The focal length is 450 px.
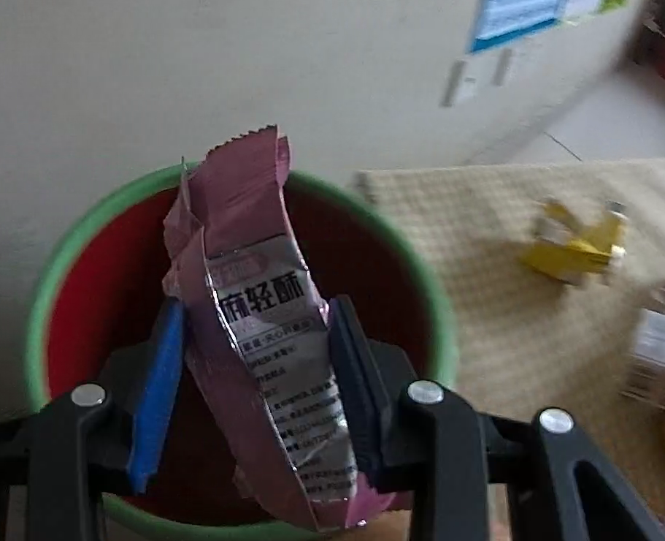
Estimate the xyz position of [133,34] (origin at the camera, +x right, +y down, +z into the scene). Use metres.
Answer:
(-0.145, -0.172, 0.275)

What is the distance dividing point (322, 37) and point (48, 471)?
17.43 inches

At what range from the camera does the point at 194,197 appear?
126 mm

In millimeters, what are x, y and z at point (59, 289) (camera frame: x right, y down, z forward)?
(-167, 17, 243)

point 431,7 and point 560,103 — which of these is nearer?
point 431,7

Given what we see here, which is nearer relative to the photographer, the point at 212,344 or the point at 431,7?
the point at 212,344

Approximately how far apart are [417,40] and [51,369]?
0.53m

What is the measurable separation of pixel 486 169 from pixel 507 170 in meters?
0.02

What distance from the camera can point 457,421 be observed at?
77 millimetres

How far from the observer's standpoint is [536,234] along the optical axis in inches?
11.94

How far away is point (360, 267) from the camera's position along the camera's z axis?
11.76 inches

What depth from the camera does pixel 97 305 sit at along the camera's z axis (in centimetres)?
29.0

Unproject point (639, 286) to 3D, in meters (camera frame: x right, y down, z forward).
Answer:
(0.271, 0.026, 0.329)

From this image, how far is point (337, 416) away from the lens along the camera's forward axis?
119 millimetres

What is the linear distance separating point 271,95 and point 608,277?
13.86 inches

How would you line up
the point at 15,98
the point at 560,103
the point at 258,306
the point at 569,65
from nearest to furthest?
the point at 258,306 → the point at 15,98 → the point at 569,65 → the point at 560,103

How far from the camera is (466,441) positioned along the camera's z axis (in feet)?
0.23

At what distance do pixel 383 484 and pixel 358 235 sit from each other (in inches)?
8.92

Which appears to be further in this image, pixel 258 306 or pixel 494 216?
pixel 494 216

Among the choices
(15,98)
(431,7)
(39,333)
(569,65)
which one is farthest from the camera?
(569,65)

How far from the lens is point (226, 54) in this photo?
0.35m

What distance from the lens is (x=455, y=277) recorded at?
308 mm
